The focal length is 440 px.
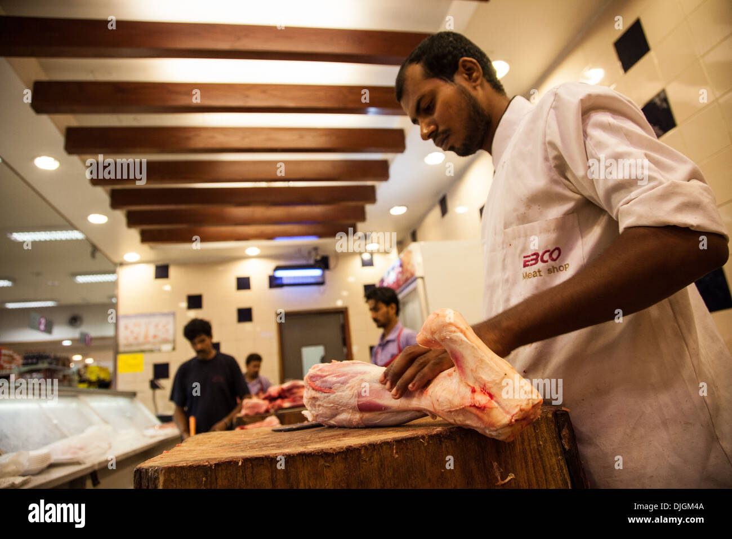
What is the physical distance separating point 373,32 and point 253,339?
18.9ft

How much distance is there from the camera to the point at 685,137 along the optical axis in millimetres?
2775

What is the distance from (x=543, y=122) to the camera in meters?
1.15

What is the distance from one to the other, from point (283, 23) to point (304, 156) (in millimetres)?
2087

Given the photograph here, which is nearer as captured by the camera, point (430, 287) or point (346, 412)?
point (346, 412)

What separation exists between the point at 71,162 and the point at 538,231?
5094 mm

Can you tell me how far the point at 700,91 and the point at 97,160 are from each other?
17.6ft

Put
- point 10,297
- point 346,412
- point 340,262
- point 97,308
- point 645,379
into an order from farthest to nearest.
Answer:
point 340,262 > point 97,308 > point 10,297 > point 346,412 > point 645,379

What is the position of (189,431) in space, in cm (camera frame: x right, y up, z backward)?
(-171, -156, -425)

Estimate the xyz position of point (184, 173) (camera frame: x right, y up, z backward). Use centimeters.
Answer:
(-208, 110, -502)

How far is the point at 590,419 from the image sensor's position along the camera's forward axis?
1051 millimetres

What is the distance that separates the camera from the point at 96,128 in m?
4.39

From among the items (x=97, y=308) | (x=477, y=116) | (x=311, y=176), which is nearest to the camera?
(x=477, y=116)

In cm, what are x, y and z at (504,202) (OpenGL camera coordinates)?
(40, 20, -127)

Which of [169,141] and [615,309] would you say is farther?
[169,141]

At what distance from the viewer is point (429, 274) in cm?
505

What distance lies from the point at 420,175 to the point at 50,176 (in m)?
4.41

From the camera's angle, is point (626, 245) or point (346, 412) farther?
point (346, 412)

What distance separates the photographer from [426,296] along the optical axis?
5.03 m

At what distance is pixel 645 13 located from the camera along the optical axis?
9.96ft

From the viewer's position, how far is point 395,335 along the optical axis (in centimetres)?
438

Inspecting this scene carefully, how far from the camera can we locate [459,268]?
5.16 meters

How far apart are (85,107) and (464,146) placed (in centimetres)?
369
